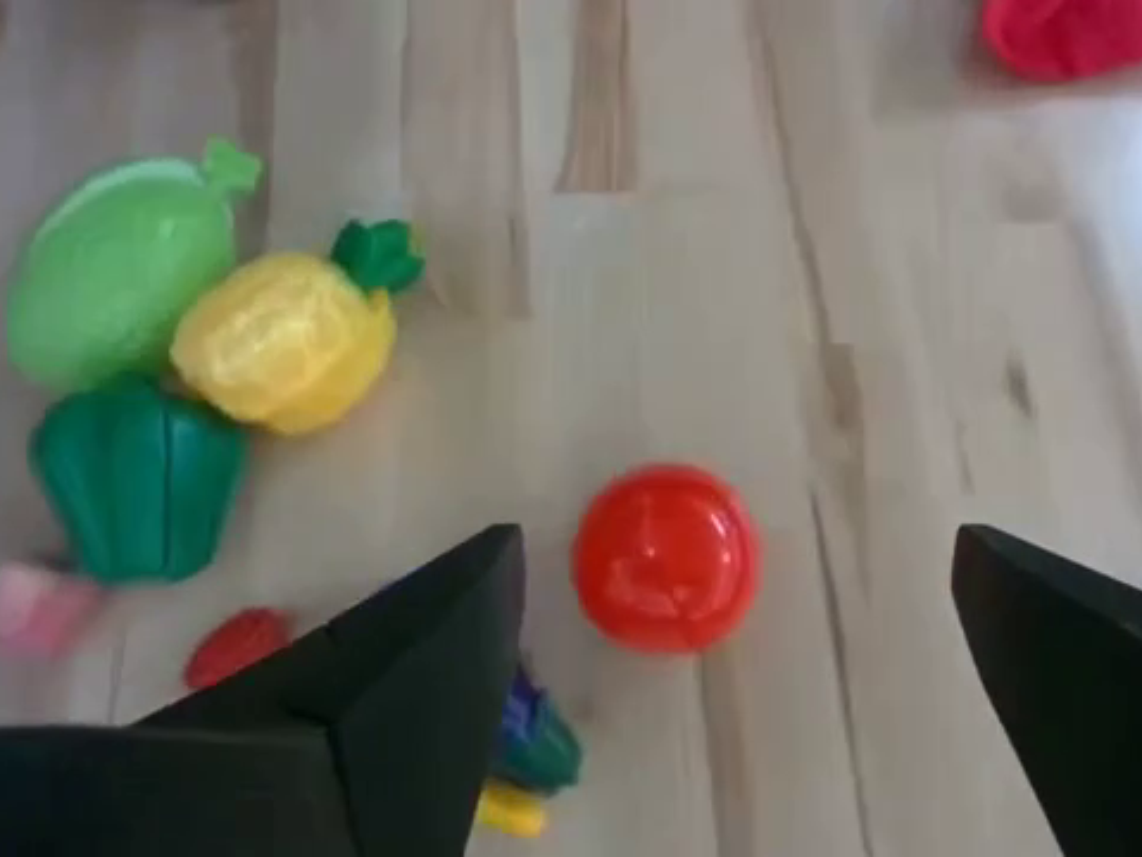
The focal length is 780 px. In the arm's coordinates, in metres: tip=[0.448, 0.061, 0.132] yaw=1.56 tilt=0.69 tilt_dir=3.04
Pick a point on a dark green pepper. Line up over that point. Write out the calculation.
Dark green pepper: pixel (136, 477)
Going straight down, the gripper lands at: (693, 620)
Gap right in the picture ~ -0.143 m
Gap up in the picture ~ 0.032 m
Picture right, in the arm's axes = (cos(yaw), sin(yaw)) = (cos(1.56), sin(1.56)) = (0.011, 1.000)
Picture up, in the arm's axes = (-sin(yaw), cos(yaw)) = (-1.000, 0.011)
Move = gap right * picture right + gap up * picture up = -0.143 * (0.011, 1.000) + 0.032 * (-1.000, 0.011) = (-0.034, -0.143) m
New position = tip + move = (0.448, 0.061) + (-0.034, -0.143) = (0.414, -0.082) m
Length of the move = sqrt((-0.034)**2 + (-0.143)**2) = 0.147 m
Already lined up (within 0.02 m)? 0.147 >= 0.02, so no
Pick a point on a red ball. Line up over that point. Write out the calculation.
Red ball: pixel (662, 555)
Going straight down, the gripper lands at: (693, 620)
Gap right in the picture ~ -0.008 m
Gap up in the picture ~ 0.016 m
Picture right, in the arm's axes = (cos(yaw), sin(yaw)) = (cos(1.56), sin(1.56)) = (0.011, 1.000)
Picture up, in the arm's axes = (-sin(yaw), cos(yaw)) = (-1.000, 0.011)
Move = gap right * picture right + gap up * picture up = -0.008 * (0.011, 1.000) + 0.016 * (-1.000, 0.011) = (-0.016, -0.008) m
New position = tip + move = (0.448, 0.061) + (-0.016, -0.008) = (0.432, 0.053) m
Length of the move = sqrt((-0.016)**2 + (-0.008)**2) = 0.018 m
Already lined up (within 0.02 m)? 0.018 < 0.02, so yes
